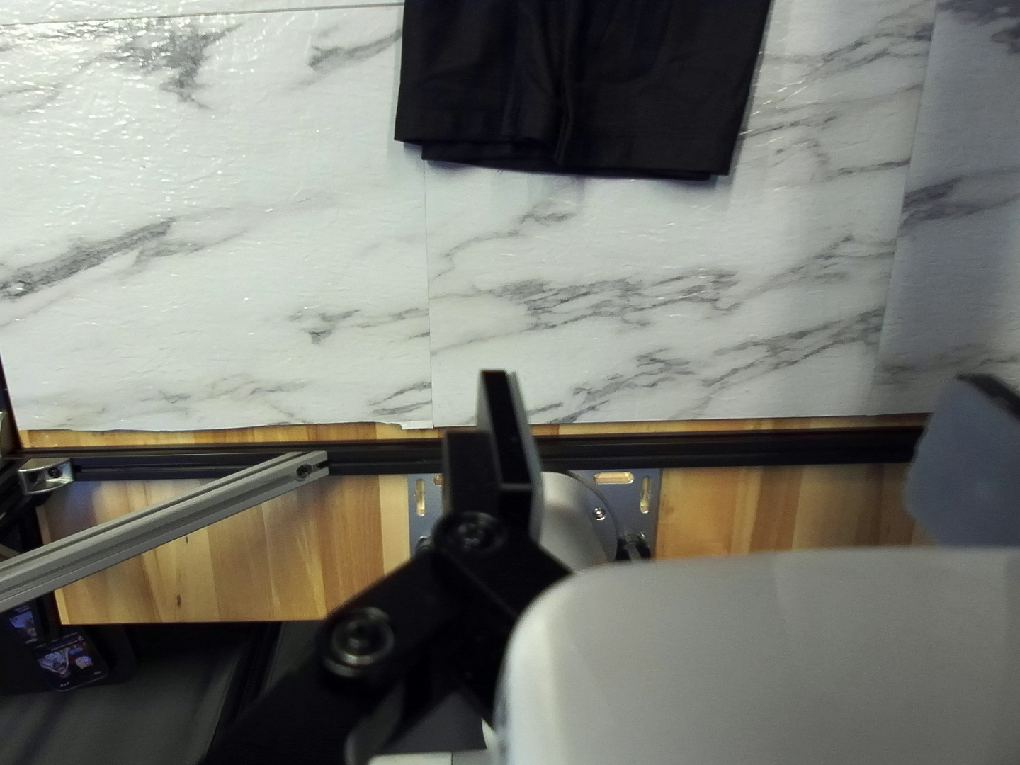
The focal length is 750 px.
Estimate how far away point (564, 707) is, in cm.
6.7
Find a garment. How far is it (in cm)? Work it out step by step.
Position in the image: (554, 86)
Edge pixels: (400, 89), (749, 89)
Span in pixels = 749 − 400 = 349 px
Real span ≈ 20.8 cm
Depth = focal length × real span ÷ span in pixels = 750 × 20.8 ÷ 349 = 44.7 cm
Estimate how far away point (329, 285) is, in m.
0.507
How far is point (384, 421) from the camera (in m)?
0.540
